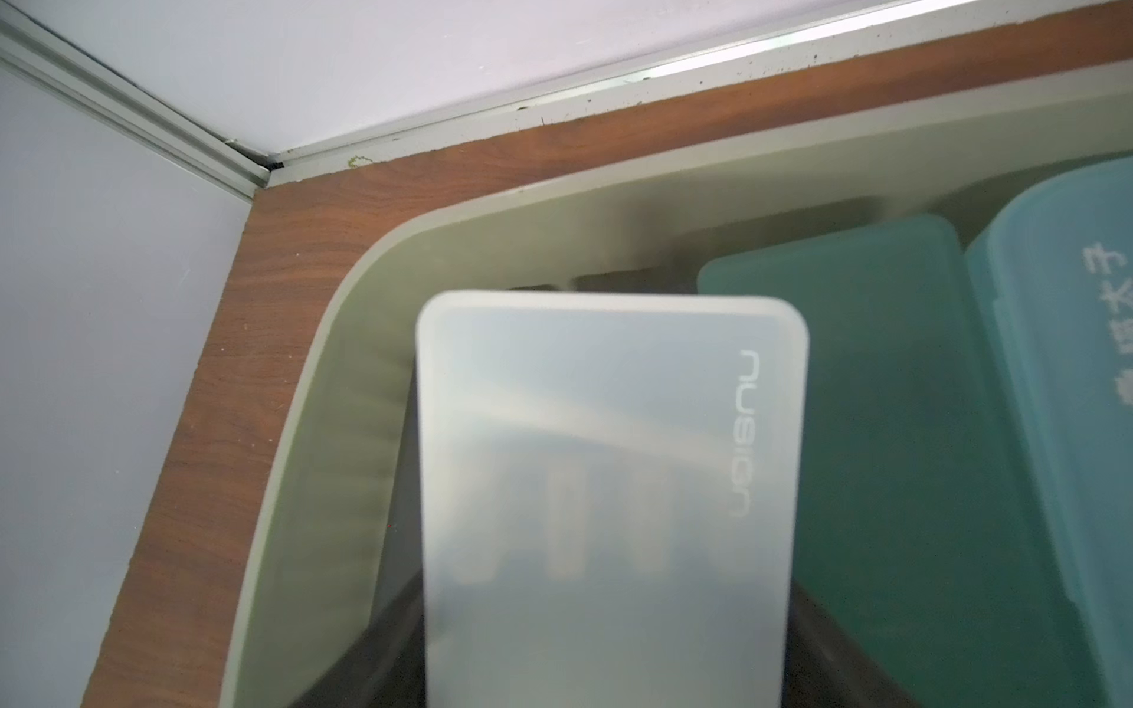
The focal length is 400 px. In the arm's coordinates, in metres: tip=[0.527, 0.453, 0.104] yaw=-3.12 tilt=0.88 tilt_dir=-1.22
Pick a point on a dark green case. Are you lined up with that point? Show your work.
Dark green case: pixel (888, 429)
Going straight down, the gripper lands at: (612, 569)
Offset right in the picture ≈ 0.076 m
Offset up in the picture ≈ 0.034 m
Picture right, in the arm's axes = (cos(yaw), sin(yaw)) = (cos(-3.12), sin(-3.12)) = (-1.000, -0.022)
Picture up, in the arm's axes = (-sin(yaw), cos(yaw)) = (0.022, -1.000)
Move = offset right · picture right + offset up · picture up = 0.076 · (-1.000, -0.022) + 0.034 · (0.022, -1.000) = (-0.075, -0.036) m
New position = tip + move = (0.527, 0.453) + (-0.075, -0.036) = (0.452, 0.417) m
Distance to move = √((-0.075)² + (-0.036)²) = 0.083 m
Lined up (within 0.02 m)? 0.083 ≥ 0.02, so no
